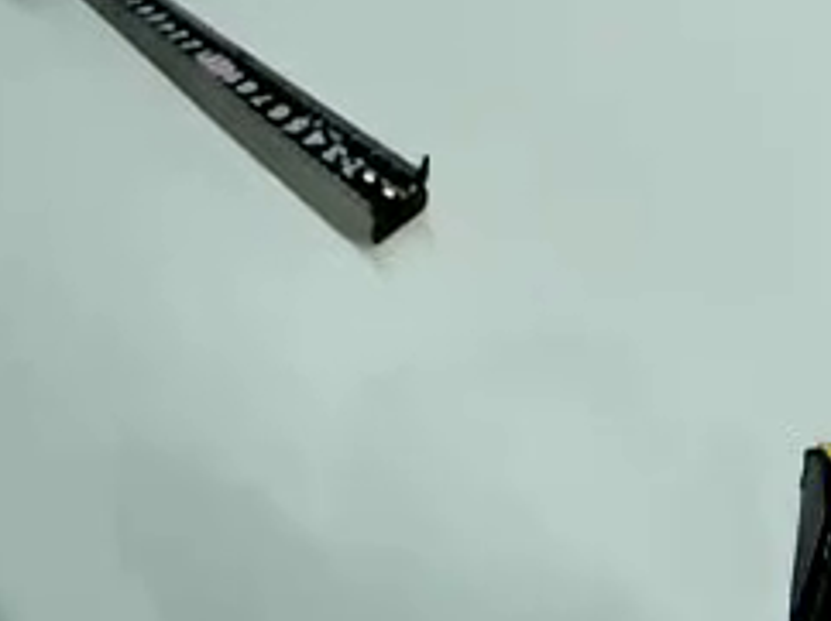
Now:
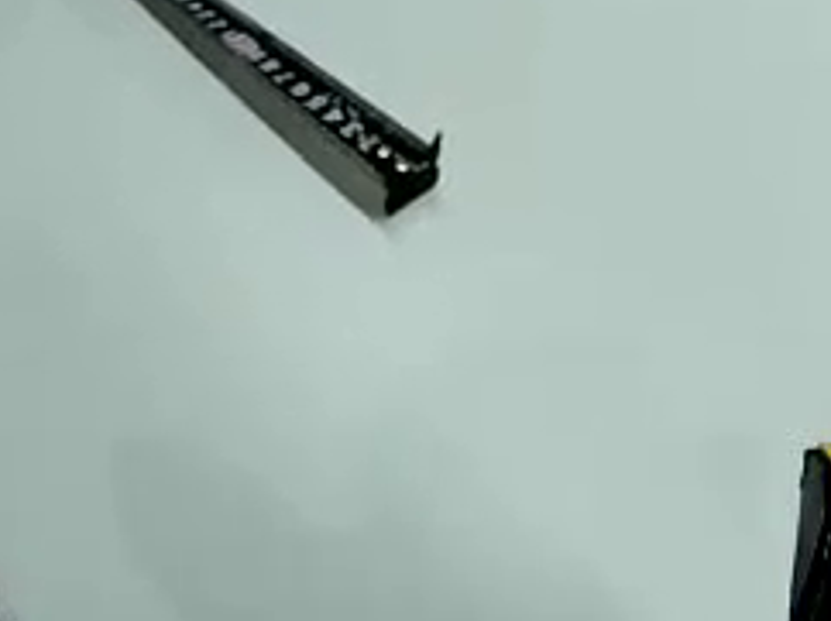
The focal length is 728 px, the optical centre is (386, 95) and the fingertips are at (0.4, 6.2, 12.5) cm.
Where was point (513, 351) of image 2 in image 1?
[510, 378]
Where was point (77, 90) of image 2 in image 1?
[49, 117]
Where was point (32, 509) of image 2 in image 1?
[16, 544]
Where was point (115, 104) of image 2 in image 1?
[88, 131]
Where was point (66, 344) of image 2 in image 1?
[44, 378]
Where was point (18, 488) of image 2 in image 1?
[1, 524]
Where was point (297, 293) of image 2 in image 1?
[282, 324]
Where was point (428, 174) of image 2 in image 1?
[416, 199]
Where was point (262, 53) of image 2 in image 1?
[239, 74]
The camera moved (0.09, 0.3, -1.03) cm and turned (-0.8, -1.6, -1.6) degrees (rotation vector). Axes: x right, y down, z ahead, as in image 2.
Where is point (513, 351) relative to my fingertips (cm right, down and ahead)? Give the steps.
Same point in image 1: (510, 378)
Lens distortion: too large to triangulate
Estimated depth ≈ 19.4 cm
Right of the camera ≈ 3.6 cm
Down from the camera ≈ 7.2 cm
From the fingertips = (right, down, depth) − fingertips = (3.6, 7.2, 19.4) − (0.4, 6.2, 12.5) = (3.2, 1.0, 6.9) cm
Is that point where the fingertips would close? no
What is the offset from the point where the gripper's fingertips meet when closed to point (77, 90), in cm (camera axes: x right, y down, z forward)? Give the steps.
Same point in image 1: (49, 117)
Lens distortion: too large to triangulate
Estimated depth ≈ 27.4 cm
Right of the camera ≈ -12.4 cm
Down from the camera ≈ -0.2 cm
From the fingertips = (right, down, depth) − fingertips = (-12.4, -0.2, 27.4) − (0.4, 6.2, 12.5) = (-12.8, -6.4, 14.9) cm
Is that point where the fingertips would close? no
